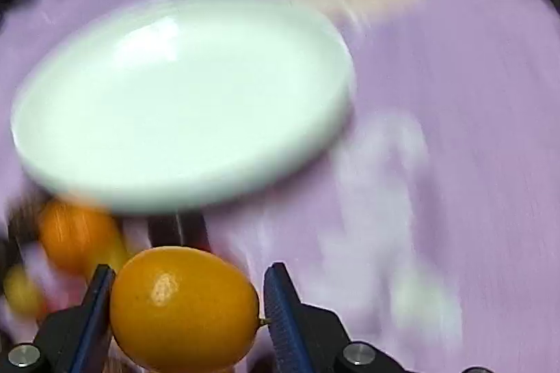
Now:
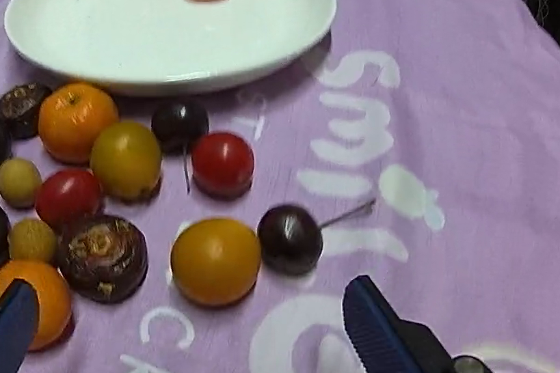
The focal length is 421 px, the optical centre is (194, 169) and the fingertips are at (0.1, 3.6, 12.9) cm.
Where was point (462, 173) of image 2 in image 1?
[490, 256]
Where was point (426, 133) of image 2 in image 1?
[451, 210]
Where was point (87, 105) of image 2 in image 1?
[87, 226]
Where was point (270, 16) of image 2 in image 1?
[280, 93]
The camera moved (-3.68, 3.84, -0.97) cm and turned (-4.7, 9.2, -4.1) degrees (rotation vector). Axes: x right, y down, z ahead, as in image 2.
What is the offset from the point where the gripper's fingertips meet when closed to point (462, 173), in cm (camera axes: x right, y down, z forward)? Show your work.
Same point in image 1: (490, 256)
Lens distortion: too large to triangulate
Estimated depth ≈ 20.9 cm
Right of the camera ≈ 15.6 cm
Down from the camera ≈ 0.3 cm
Offset = (right, down, depth) − fingertips = (15.6, 0.3, 20.9) − (0.1, 3.6, 12.9) = (15.5, -3.3, 8.0) cm
Between the fingers? no
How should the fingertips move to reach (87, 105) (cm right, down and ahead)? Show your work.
Same point in image 1: (87, 226)
Lens distortion: small
With the camera's turn undone = (87, 226) rotated by (4.7, -9.2, 4.1) degrees = (10, 183)
Parallax in y = 183 − 105 = 78 px
Pixels from centre = 183 − 169 = 14 px
Depth = (focal length × move down − pixels from centre × move ahead) / parallax = (421 × 3.84 − 14 × (-0.97)) / 78 = (1616.64 − (-13.58)) / 78 = 1630.22 / 78 = 20.9 cm
Right of the camera ≈ -5.5 cm
Down from the camera ≈ -3.3 cm
Offset = (right, down, depth) − fingertips = (-5.5, -3.3, 20.9) − (0.1, 3.6, 12.9) = (-5.6, -6.9, 8.0) cm
Between the fingers? no
